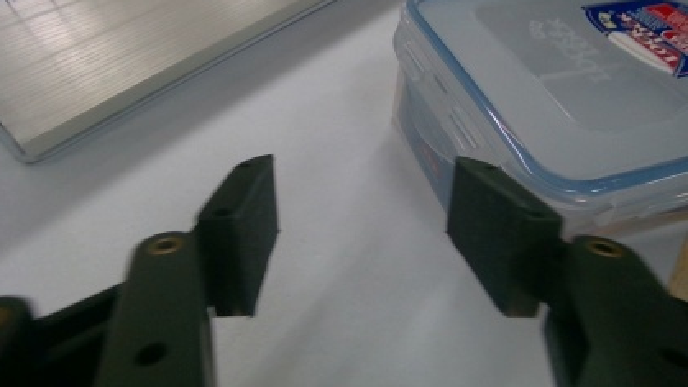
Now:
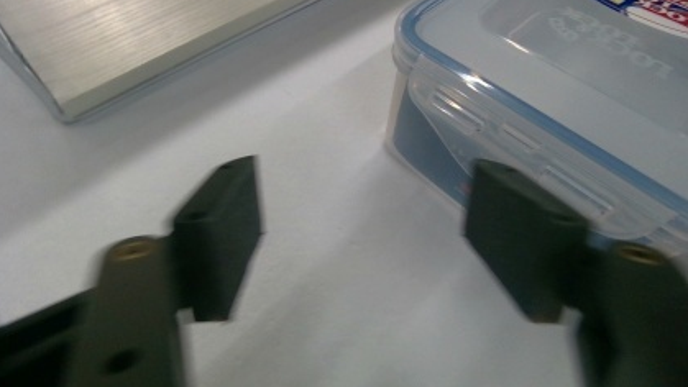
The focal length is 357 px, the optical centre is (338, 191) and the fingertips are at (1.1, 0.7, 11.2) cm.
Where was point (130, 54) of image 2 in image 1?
[93, 93]
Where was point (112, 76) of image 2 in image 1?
[74, 114]
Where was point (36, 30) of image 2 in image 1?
out of view
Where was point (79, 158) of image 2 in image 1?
[44, 194]
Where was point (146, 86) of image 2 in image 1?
[110, 122]
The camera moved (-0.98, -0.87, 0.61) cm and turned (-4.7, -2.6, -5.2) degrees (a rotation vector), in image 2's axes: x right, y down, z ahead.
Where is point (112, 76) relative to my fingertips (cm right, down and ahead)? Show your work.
Same point in image 1: (74, 114)
Lens distortion: small
Without the rotation = (74, 114) rotated by (4.7, 2.6, 5.2) degrees = (102, 63)
Disparity in y = 63 − 76 = -13 px
Pixels from centre = 63 − 191 = -128 px
Depth = (focal length × move down − pixels from centre × move ahead) ÷ disparity = (357 × (-0.87) − (-128) × 0.61) ÷ (-13) = (-310.59 − (-78.08)) ÷ (-13) = -232.51 ÷ (-13) = 17.9 cm
Right of the camera ≈ -11.5 cm
Down from the camera ≈ -5.8 cm
From the fingertips = (right, down, depth) − fingertips = (-11.5, -5.8, 17.9) − (1.1, 0.7, 11.2) = (-12.6, -6.5, 6.7) cm
If I closed now, would that point be between the fingertips? no
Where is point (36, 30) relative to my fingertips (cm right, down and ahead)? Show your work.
Same point in image 1: out of view, so can't triangulate
Depth by eye ≈ 20.0 cm
Right of the camera ≈ -17.1 cm
Down from the camera ≈ -9.1 cm
From the fingertips = (right, down, depth) − fingertips = (-17.1, -9.1, 20.0) − (1.1, 0.7, 11.2) = (-18.2, -9.8, 8.8) cm
If I closed now, would that point be between the fingertips? no
